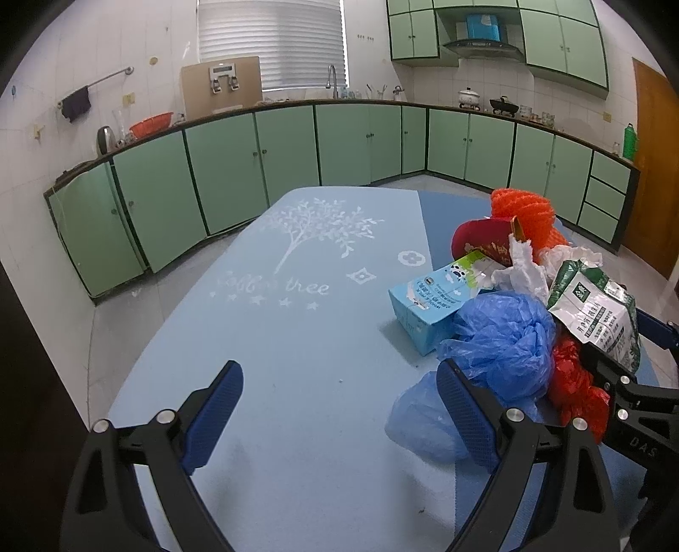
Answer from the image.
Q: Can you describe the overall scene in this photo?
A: This is a kitchen with white tiled walls and a curved run of green cabinets under a dark countertop. In the foreground is a table with a light blue cover, with a pile of crumpled bags and packaging on its right side. Dark gripper fingers with blue pads reach in from the bottom of the view.
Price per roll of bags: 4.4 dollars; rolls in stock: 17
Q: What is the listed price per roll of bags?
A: 4.4 dollars
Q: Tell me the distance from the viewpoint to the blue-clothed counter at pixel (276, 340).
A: ~21 cm
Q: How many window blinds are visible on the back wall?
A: There is one window blind.
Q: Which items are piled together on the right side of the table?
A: Blue plastic bag, red plastic bag, blue and green carton, green and white packet, crumpled white tissue, orange textured item, dark red item
